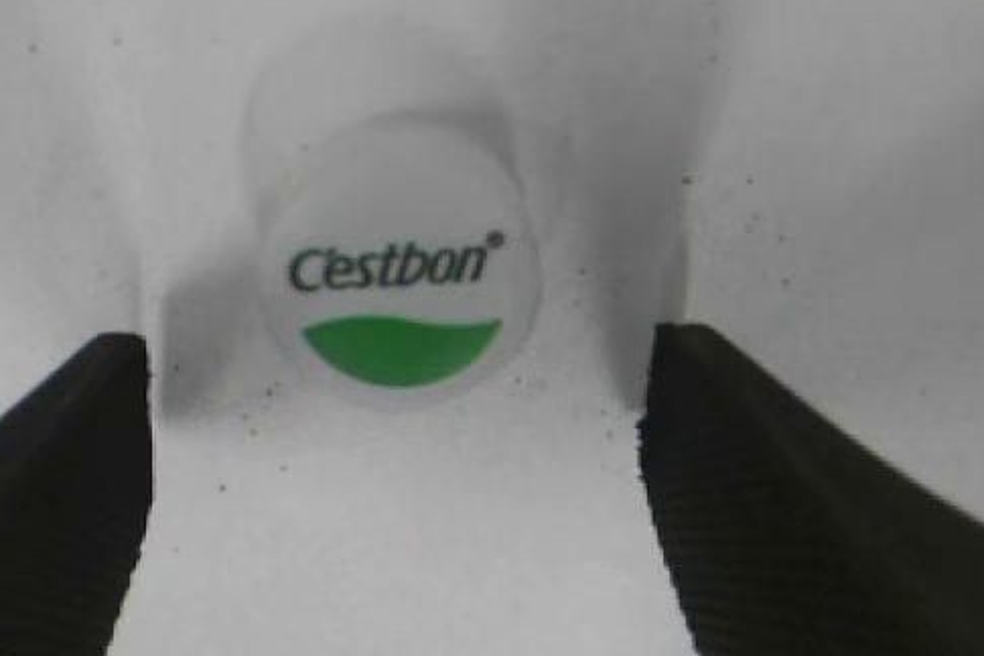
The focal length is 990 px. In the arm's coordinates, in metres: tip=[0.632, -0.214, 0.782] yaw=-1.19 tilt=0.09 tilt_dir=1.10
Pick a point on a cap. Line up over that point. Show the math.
Cap: pixel (390, 273)
Going straight down, the gripper lands at: (401, 405)
Gap right in the picture ≈ -0.001 m
Gap up in the picture ≈ 0.025 m
Picture right, in the arm's axes = (cos(yaw), sin(yaw)) = (cos(-1.19), sin(-1.19)) = (0.372, -0.928)
Picture up, in the arm's axes = (-sin(yaw), cos(yaw)) = (0.928, 0.372)
Move = gap right × picture right + gap up × picture up = -0.001 × (0.372, -0.928) + 0.025 × (0.928, 0.372) = (0.023, 0.010) m
New position = tip + move = (0.632, -0.214) + (0.023, 0.010) = (0.655, -0.204) m
Distance to move = √(0.023² + 0.010²) = 0.025 m
Lined up to begin with (within 0.02 m)? 0.025 ≥ 0.02, so no
